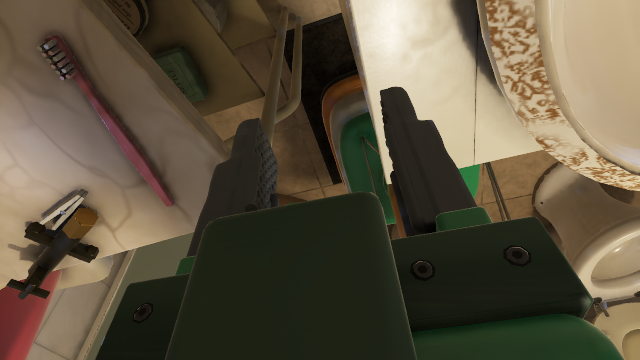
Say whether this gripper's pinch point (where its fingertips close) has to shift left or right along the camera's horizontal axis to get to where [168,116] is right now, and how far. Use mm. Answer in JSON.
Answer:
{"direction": "left", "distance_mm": 135}

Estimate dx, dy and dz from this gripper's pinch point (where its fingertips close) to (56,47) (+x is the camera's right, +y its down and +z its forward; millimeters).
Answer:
(-194, -73, 92)

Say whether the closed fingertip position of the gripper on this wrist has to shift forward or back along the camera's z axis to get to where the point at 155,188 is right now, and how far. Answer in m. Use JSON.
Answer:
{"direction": "forward", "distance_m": 0.188}

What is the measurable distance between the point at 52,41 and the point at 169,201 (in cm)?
17.0

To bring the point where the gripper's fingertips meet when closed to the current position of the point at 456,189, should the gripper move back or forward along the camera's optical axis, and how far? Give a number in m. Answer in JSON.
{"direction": "back", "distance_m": 0.064}

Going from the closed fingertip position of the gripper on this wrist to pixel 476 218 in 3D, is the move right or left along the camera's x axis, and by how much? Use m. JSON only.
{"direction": "right", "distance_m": 0.036}

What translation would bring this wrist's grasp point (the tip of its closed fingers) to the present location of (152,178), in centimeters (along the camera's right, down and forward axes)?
(-16.8, 2.2, 17.9)

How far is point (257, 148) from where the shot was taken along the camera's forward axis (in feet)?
0.449

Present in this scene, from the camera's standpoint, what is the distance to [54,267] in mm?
410

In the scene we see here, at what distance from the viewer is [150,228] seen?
1.294 ft

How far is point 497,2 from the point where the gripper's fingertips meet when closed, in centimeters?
12.4

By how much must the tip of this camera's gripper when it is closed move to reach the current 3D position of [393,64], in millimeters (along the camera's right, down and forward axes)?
(57, -69, 116)

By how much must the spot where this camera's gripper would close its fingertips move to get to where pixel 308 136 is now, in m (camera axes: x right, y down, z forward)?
(-0.044, -0.136, 1.092)

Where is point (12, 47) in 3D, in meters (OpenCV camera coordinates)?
(-0.231, -0.100, 0.256)

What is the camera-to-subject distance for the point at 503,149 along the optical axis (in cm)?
33.4

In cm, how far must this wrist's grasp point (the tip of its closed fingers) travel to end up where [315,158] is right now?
116.2

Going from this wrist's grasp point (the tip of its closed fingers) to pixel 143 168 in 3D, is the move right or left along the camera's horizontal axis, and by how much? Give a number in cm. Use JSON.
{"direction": "left", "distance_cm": 17.2}

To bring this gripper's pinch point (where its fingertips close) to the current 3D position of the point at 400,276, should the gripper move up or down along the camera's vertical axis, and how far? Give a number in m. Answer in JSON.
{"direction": "down", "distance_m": 0.042}
